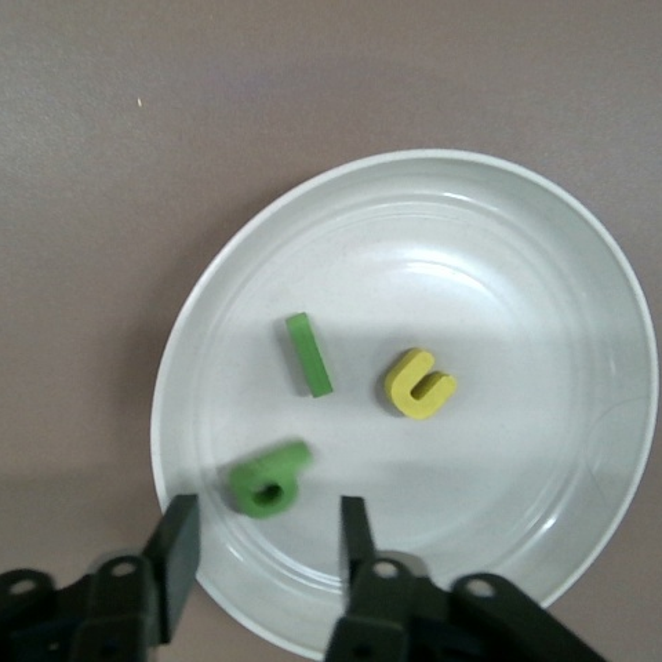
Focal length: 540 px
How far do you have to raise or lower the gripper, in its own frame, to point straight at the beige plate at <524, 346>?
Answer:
4.7 centimeters up
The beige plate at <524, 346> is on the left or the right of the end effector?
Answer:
right
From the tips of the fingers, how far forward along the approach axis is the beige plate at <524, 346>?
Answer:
6.3 centimeters
